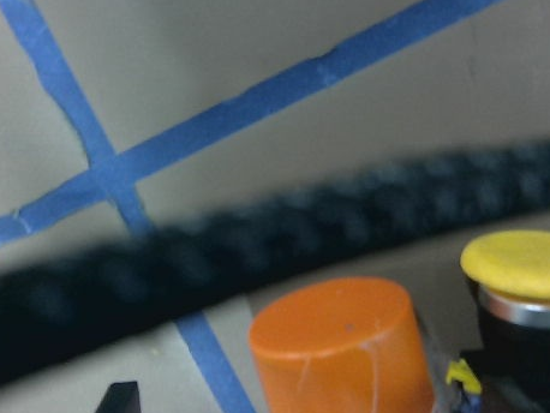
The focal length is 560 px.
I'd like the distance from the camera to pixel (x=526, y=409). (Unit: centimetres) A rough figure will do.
13 cm.
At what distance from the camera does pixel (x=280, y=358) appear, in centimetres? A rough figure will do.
14 cm.
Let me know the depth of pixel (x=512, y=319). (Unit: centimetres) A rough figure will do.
15 cm.
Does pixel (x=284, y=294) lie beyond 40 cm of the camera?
No.
